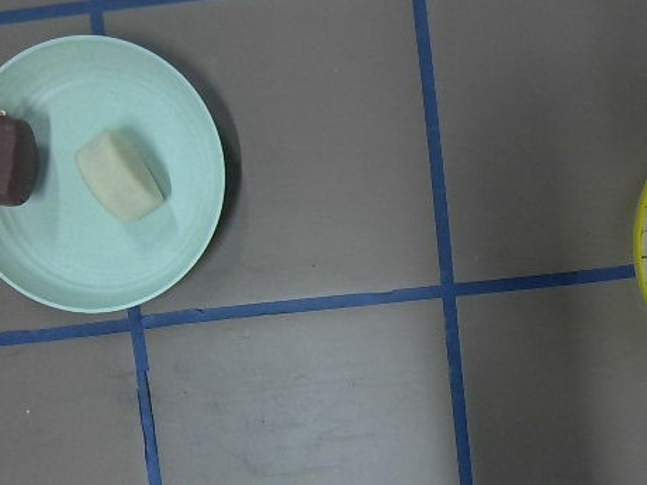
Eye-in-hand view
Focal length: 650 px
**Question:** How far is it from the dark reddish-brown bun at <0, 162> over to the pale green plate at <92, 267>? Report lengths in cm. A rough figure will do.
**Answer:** 9

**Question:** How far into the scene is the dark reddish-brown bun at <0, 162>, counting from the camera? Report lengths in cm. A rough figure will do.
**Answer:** 45

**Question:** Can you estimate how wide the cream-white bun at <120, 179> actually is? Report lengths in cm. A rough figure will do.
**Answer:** 4

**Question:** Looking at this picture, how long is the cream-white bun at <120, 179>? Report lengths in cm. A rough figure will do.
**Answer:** 6

